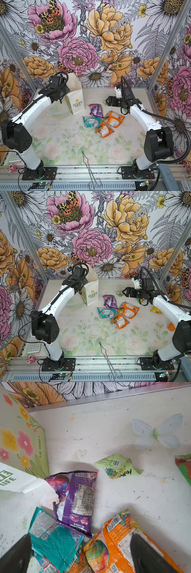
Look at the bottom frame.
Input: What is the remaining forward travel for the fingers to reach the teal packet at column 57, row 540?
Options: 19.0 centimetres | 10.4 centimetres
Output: 10.4 centimetres
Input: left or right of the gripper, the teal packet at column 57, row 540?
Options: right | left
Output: left
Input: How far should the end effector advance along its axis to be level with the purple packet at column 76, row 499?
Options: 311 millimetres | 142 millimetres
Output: 142 millimetres
